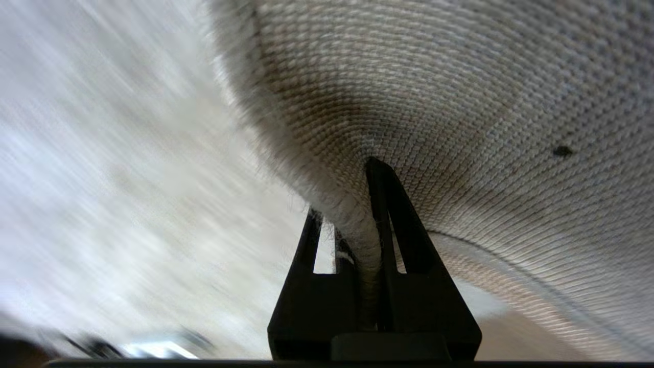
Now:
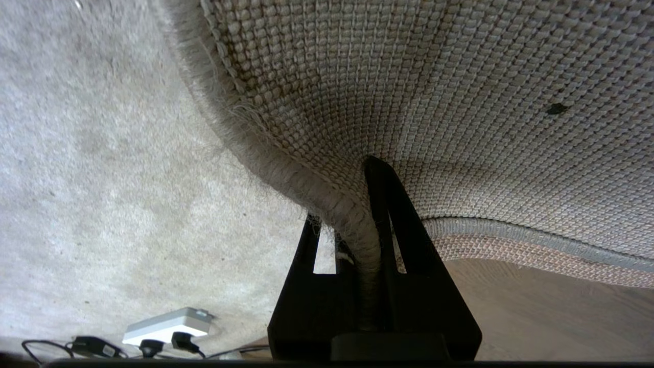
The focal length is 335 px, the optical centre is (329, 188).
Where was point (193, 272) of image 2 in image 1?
[194, 299]
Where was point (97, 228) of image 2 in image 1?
[117, 245]
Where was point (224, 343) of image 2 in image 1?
out of view
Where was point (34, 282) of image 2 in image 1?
[61, 281]
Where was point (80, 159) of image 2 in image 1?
[109, 187]
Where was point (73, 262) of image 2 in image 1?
[95, 271]
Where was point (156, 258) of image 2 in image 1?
[161, 279]
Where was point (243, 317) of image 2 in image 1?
[236, 350]
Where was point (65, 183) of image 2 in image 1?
[95, 204]
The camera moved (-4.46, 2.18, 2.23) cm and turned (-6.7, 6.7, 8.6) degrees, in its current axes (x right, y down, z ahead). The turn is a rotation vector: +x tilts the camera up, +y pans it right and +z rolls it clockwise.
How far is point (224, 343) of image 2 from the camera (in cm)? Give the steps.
In image 1: out of view, so can't triangulate
Depth ≈ 70.6 cm
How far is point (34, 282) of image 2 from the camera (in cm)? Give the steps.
In image 1: (61, 281)
Lens distortion: small
Without the rotation = (61, 281) rotated by (6.7, -6.7, -8.6) degrees = (17, 292)
Disparity in x = 17 - 34 = -17 px
Pixels from centre = 17 - 329 = -312 px
Depth = (focal length * move right - pixels from centre * move ahead) / disparity = (335 * (-4.46) - (-312) * 2.23) / (-17) = (-1494.1 - (-695.76)) / (-17) = -798.34 / (-17) = 47.0 cm
